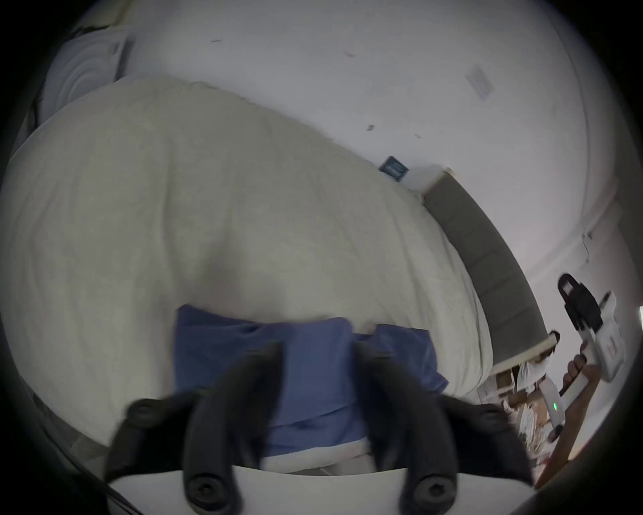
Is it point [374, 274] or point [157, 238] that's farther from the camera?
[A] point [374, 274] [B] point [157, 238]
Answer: A
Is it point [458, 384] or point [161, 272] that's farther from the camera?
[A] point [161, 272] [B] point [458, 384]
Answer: B
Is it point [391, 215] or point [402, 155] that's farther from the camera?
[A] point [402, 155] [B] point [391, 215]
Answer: A
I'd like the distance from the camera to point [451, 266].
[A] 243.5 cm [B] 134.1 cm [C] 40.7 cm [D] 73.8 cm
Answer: D
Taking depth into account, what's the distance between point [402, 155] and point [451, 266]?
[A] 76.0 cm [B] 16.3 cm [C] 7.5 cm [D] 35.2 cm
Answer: A
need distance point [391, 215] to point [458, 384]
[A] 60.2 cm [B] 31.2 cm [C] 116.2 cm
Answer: A
